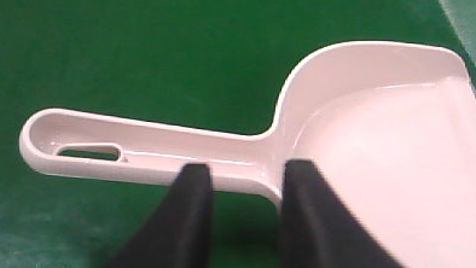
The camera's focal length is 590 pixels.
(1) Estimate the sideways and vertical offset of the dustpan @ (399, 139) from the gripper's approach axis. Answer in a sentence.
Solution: Aligning the claw with the dustpan @ (399, 139) in gripper coordinates takes 10.5 cm right and 12.8 cm down.
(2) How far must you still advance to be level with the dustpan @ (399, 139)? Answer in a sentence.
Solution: Along the tool axis, the dustpan @ (399, 139) sits beyond the tool tip by 24.4 cm.
